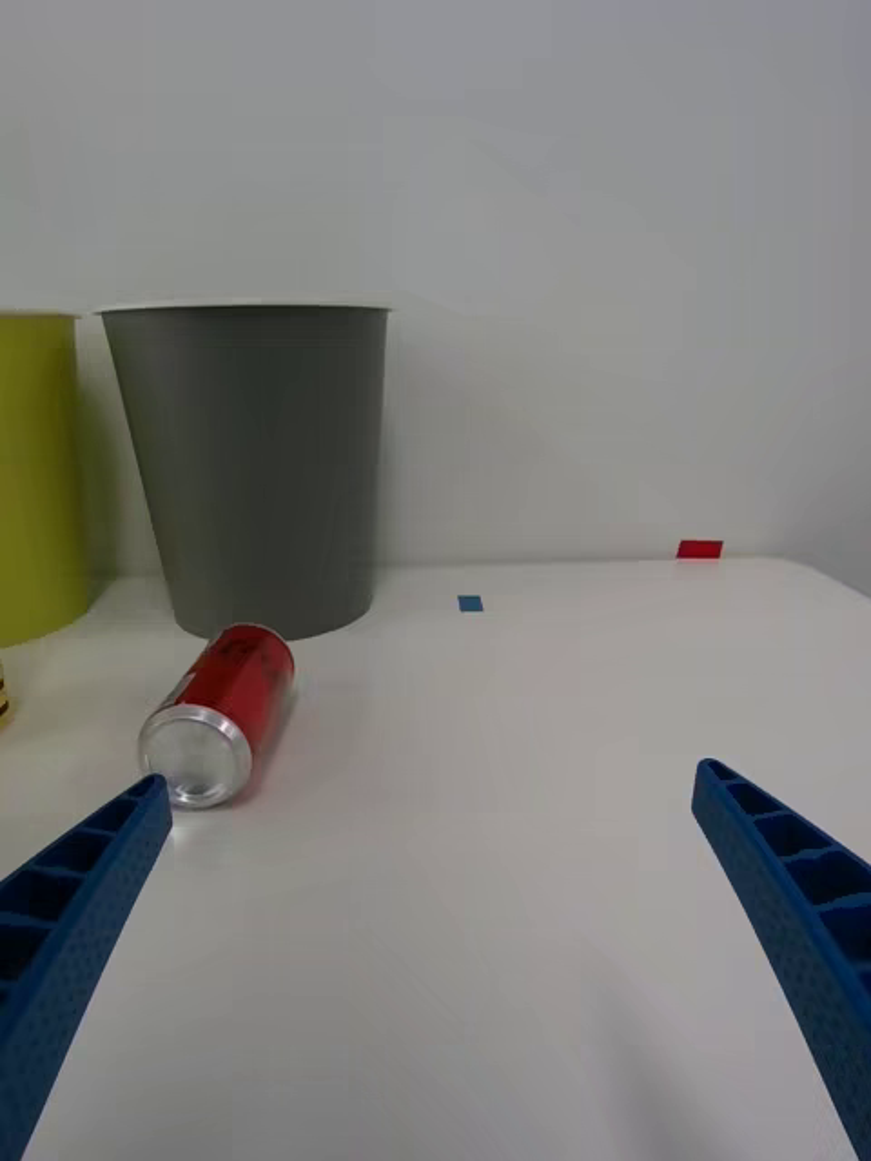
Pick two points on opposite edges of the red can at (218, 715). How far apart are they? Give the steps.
True size ~ 5.2 cm
Edges: (177, 682), (263, 752)
Apparent size = sqrt((263 - 177)**2 + (752 - 682)**2) = 111 px
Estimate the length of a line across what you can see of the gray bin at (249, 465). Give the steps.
True size ~ 16.8 cm
Edges: (140, 472), (378, 472)
Apparent size = 378 - 140 = 238 px
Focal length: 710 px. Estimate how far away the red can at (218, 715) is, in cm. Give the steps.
Depth = focal length * true size / apparent size = 710 * 5.2 / 111 = 33.3 cm
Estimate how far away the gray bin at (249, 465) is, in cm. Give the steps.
Depth = focal length * true size / apparent size = 710 * 16.8 / 238 = 50.1 cm
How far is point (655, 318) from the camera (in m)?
0.63
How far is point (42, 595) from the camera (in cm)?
52.3
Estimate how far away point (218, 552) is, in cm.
48.9
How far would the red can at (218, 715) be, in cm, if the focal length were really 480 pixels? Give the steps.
Depth = focal length * true size / apparent size = 480 * 5.2 / 111 = 22.5 cm
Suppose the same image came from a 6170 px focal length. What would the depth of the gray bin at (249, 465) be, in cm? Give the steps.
Depth = focal length * true size / apparent size = 6170 * 16.8 / 238 = 435.5 cm
